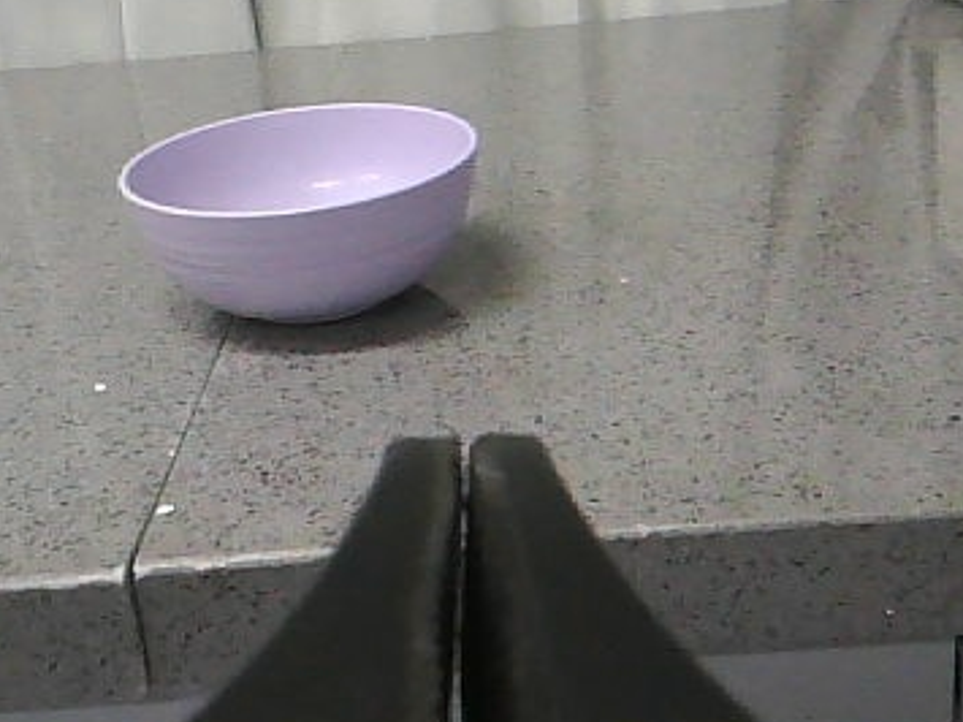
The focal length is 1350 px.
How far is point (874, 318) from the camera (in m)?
0.462
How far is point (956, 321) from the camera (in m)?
0.454
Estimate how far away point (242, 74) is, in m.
0.898
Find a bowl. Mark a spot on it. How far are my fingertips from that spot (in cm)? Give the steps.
Where the fingertips would meet: at (466, 540), depth ~ 12.0 cm
Bowl: at (302, 213), depth ~ 44.3 cm
Ahead = object depth - fingertip depth = 44.3 - 12.0 = 32.3 cm
Right of the fingertips ~ -5.3 cm
Down from the fingertips ~ -2.7 cm
Distance = sqrt(ahead**2 + right**2 + down**2) = sqrt(32.3**2 + (-5.3)**2 + (-2.7)**2) = 32.8 cm
